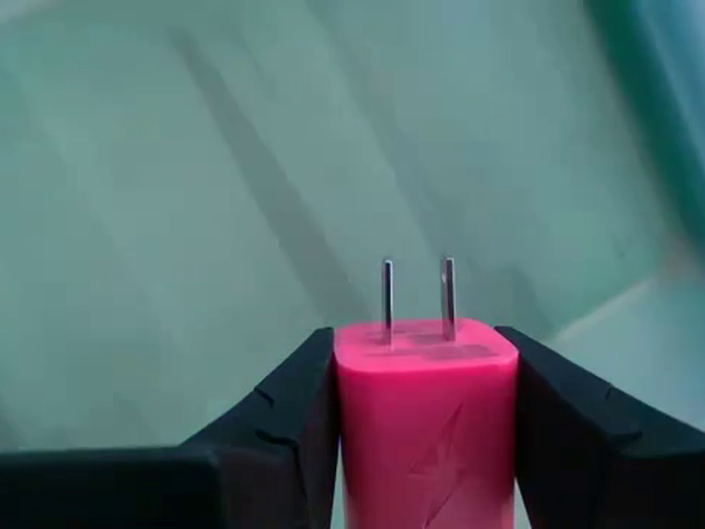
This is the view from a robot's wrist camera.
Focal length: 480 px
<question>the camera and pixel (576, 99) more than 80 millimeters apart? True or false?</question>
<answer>true</answer>
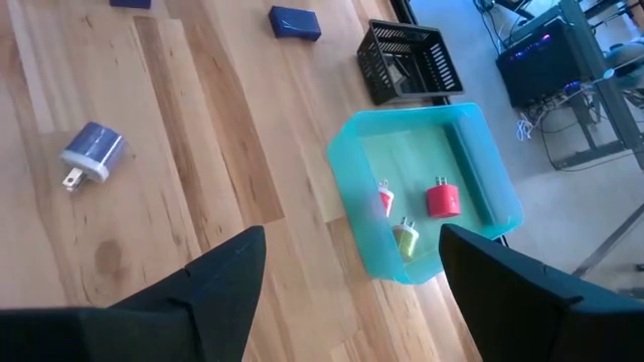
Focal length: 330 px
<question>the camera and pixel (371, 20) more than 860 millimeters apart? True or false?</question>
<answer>false</answer>
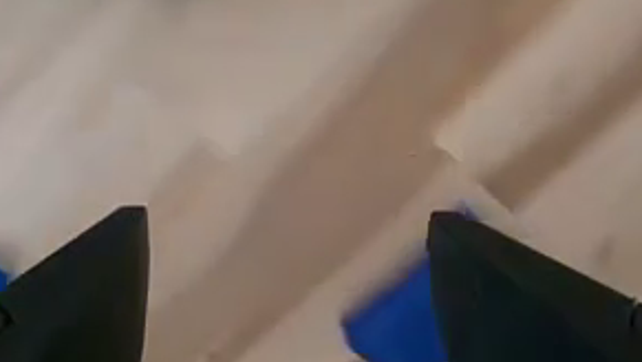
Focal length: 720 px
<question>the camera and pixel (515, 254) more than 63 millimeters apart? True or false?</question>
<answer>true</answer>
